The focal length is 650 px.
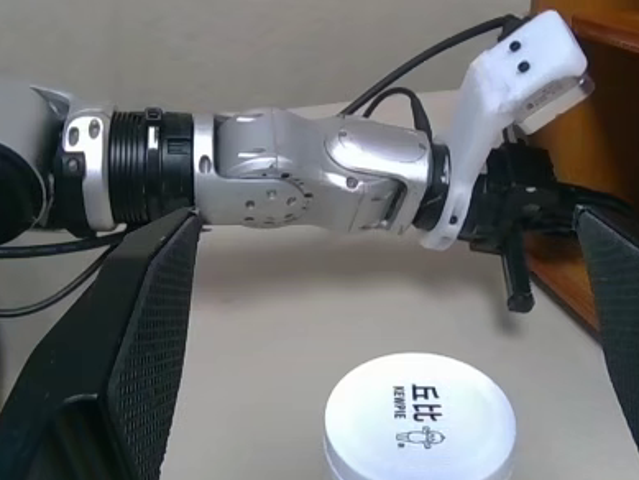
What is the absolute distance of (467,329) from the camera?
384 mm

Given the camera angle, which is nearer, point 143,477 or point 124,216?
point 143,477

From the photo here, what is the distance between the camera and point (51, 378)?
0.071 metres

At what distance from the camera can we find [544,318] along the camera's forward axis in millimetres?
387

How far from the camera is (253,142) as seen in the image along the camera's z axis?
306 millimetres

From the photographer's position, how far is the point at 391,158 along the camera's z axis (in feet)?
1.027

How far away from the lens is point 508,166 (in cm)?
32.4

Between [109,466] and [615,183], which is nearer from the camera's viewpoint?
[109,466]

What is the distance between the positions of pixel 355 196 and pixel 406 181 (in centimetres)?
2.6

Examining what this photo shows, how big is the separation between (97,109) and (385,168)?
141 mm

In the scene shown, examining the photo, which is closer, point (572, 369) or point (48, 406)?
point (48, 406)

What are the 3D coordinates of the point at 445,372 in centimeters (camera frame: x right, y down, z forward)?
(4.0, 4.1, 20.7)

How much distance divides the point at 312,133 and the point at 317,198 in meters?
0.032

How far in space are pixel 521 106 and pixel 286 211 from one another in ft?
0.400

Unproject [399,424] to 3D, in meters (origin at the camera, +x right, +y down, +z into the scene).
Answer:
(0.023, 0.053, 0.190)

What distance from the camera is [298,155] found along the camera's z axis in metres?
0.306

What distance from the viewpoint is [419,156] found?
315mm

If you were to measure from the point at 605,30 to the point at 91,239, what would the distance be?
280 millimetres

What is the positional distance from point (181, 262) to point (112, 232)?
0.241m

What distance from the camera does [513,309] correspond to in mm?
339

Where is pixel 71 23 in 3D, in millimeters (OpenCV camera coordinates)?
(-349, -305, 895)
